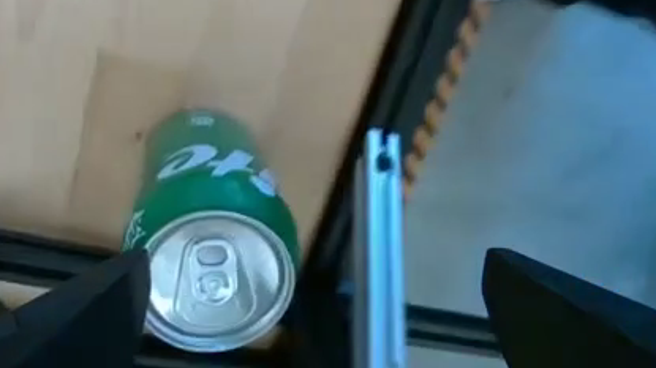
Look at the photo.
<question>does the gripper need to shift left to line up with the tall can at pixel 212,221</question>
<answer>yes</answer>
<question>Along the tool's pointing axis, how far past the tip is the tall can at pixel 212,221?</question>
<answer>2.6 inches</answer>
